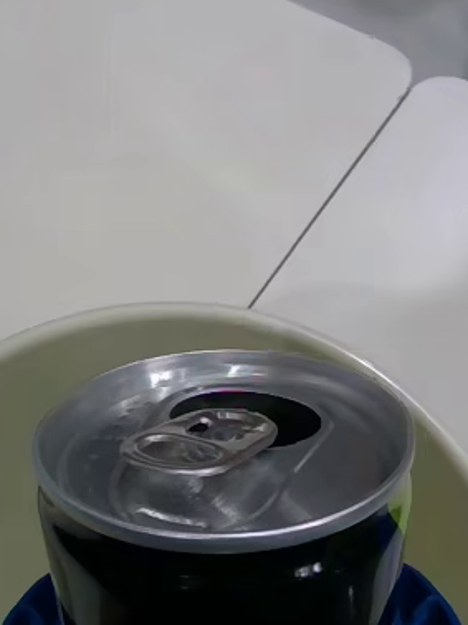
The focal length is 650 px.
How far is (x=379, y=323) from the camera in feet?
1.55

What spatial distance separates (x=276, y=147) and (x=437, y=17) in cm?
161.2

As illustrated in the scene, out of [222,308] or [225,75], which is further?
[225,75]

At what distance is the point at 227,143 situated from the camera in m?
0.55

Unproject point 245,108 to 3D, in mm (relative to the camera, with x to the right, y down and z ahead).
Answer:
(10, -176, 574)

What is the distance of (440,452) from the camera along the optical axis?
0.19m

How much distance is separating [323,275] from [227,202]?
0.324ft

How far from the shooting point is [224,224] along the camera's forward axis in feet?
1.68

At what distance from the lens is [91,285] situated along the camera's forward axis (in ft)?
1.59

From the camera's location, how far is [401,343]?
46.4cm

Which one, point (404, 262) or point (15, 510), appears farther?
point (404, 262)

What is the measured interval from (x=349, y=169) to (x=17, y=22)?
0.34 meters

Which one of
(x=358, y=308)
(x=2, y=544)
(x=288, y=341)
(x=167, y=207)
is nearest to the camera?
(x=288, y=341)

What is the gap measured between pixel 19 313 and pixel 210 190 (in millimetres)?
178

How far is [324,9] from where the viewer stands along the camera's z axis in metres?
1.91

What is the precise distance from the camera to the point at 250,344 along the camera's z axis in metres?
0.21

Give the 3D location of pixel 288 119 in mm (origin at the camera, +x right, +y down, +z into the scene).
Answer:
(47, -164, 567)

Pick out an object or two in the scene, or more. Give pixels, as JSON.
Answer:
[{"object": "can", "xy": [225, 569]}]
